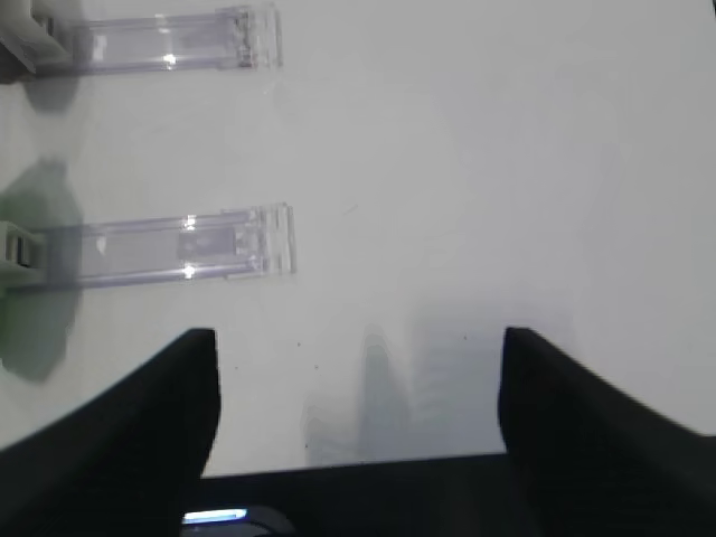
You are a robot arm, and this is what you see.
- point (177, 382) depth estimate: 96mm
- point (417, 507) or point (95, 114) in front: Point (417, 507)
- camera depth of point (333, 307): 291mm
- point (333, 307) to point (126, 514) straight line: 215mm
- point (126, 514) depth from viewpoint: 77mm
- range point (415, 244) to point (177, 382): 216mm
